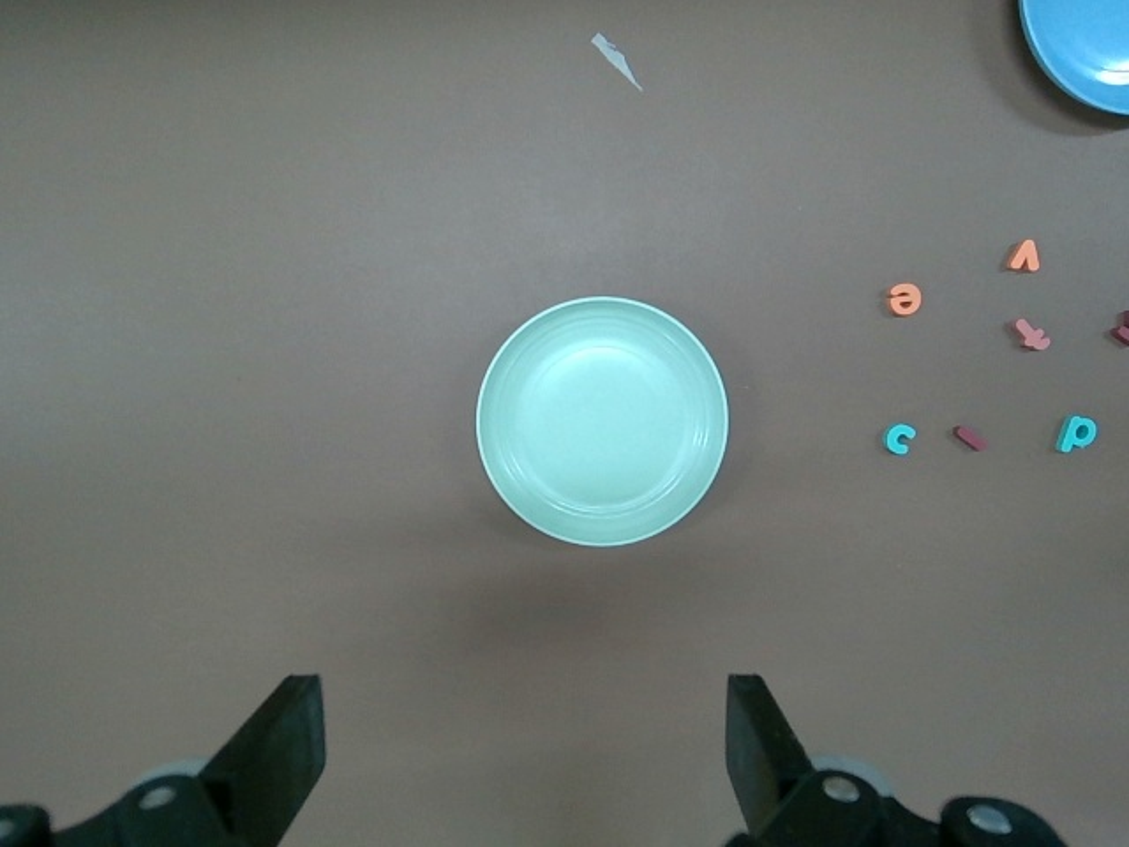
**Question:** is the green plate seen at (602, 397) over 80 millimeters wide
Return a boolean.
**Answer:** True

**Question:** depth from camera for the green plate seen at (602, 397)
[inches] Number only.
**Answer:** 22

